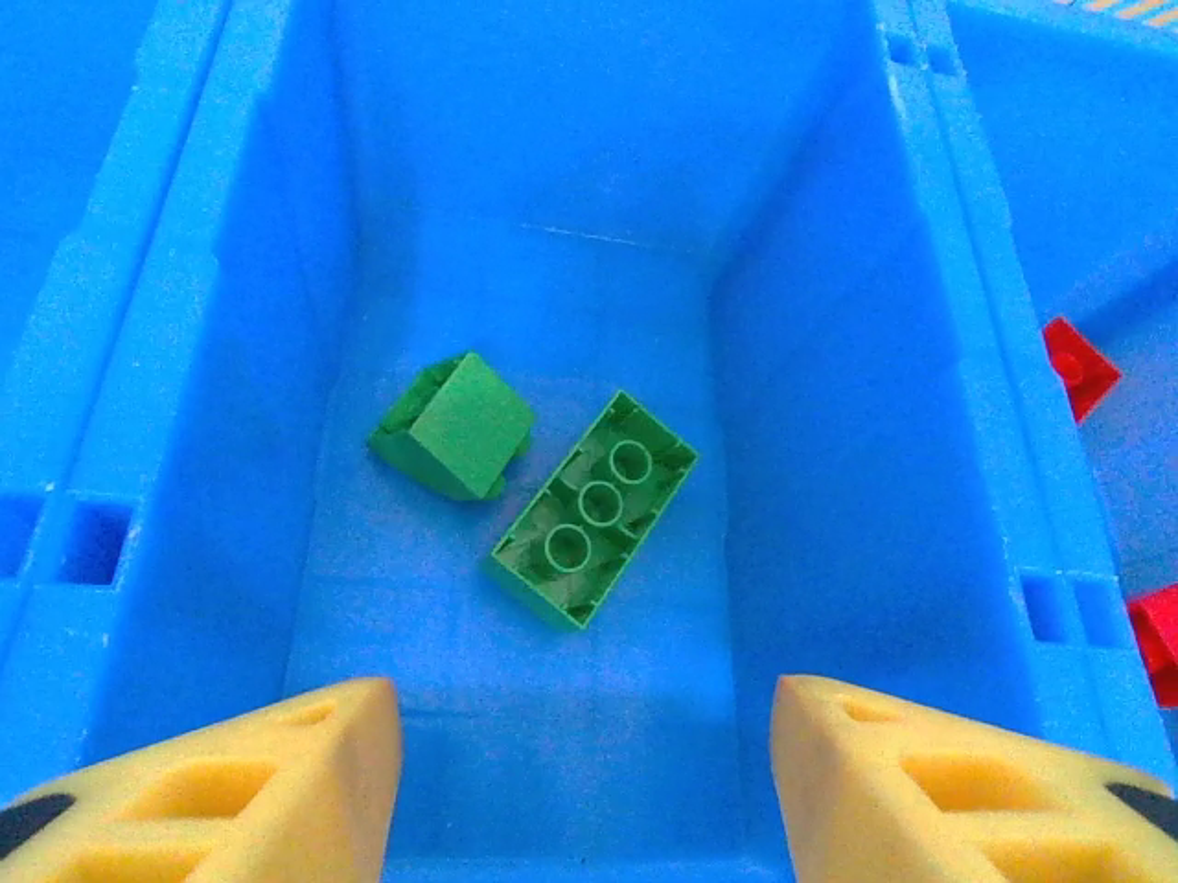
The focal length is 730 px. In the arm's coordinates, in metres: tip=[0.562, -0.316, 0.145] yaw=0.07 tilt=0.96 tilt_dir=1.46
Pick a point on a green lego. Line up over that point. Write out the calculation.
Green lego: pixel (565, 550)
Where the gripper would land: (478, 770)
Error right in the picture: about 0.020 m
Error up in the picture: about 0.057 m
Picture right, in the arm's axes = (cos(yaw), sin(yaw)) = (cos(0.07), sin(0.07)) = (0.998, 0.070)
Picture up, in the arm's axes = (-sin(yaw), cos(yaw)) = (-0.070, 0.998)
Move = error right * picture right + error up * picture up = 0.020 * (0.998, 0.070) + 0.057 * (-0.070, 0.998) = (0.016, 0.058) m
Target = tip + move = (0.562, -0.316) + (0.016, 0.058) = (0.578, -0.258) m
Distance to move = sqrt(0.016^2 + 0.058^2) = 0.060 m
Lined up before the move (within 0.02 m)? 0.060 >= 0.02, so no
